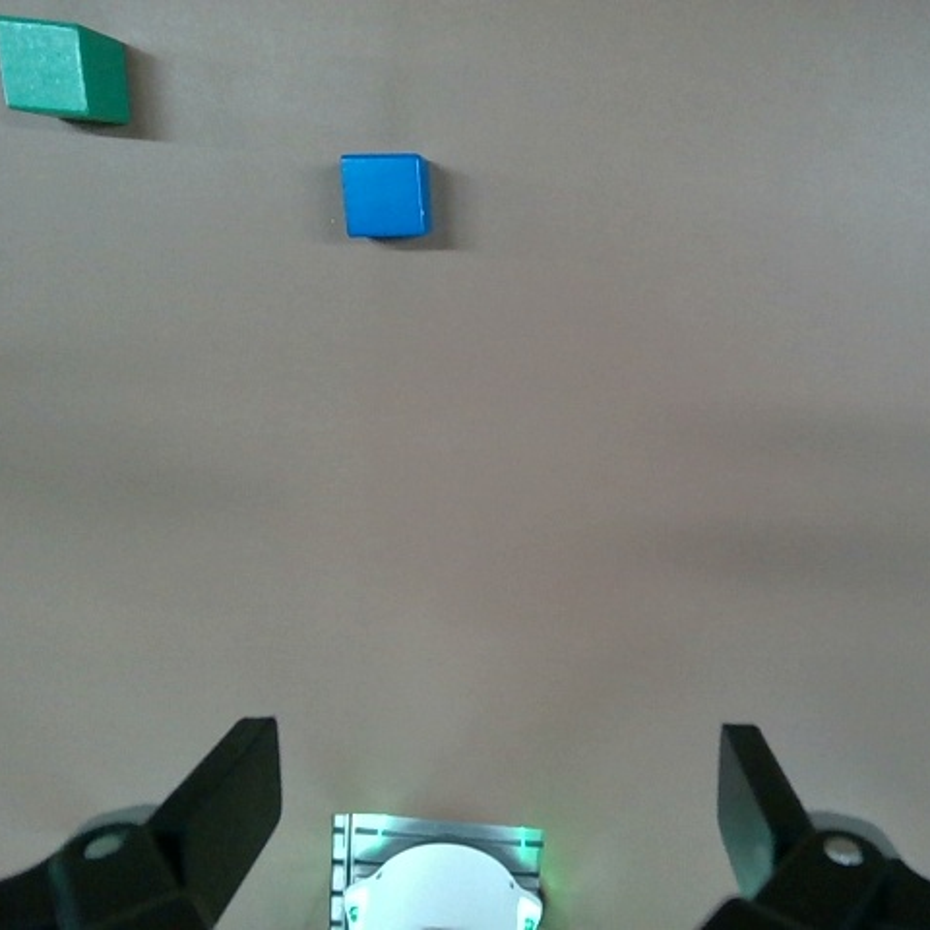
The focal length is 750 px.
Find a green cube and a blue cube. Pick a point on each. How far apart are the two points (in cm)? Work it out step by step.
Green cube: pixel (62, 70), depth ≈ 44.1 cm
Blue cube: pixel (388, 198), depth ≈ 47.0 cm
Difference across the image ≈ 19.9 cm
Depth difference = 47.0 − 44.1 = 2.9 cm
Total distance = √(difference across the image² + depth difference²) = √(19.9² + 2.9²) = 20.1 cm
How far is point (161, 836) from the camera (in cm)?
11.3
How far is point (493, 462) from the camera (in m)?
0.58
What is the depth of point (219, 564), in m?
0.60
